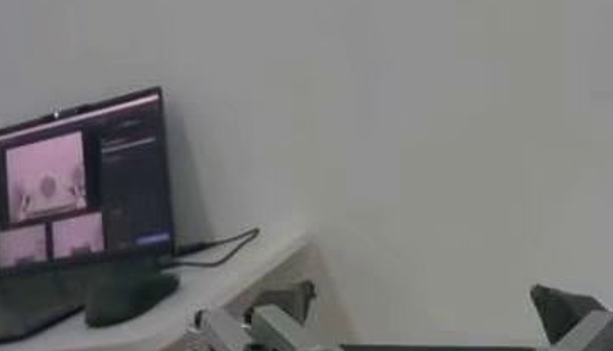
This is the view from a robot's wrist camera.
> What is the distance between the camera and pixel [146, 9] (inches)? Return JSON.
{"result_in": 35.7}
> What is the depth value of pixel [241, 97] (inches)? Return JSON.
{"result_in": 33.6}
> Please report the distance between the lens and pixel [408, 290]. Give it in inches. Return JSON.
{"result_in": 30.4}
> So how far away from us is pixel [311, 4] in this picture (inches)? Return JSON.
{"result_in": 31.2}
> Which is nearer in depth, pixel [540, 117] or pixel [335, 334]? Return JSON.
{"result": "pixel [540, 117]"}
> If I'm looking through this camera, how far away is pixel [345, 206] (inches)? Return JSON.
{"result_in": 31.5}
